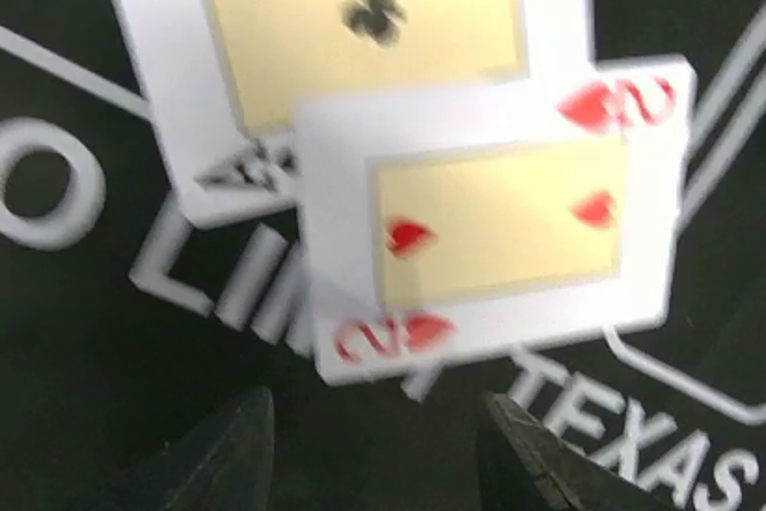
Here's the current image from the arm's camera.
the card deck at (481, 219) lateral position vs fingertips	2.3 cm right.
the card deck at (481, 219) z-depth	15.9 cm.
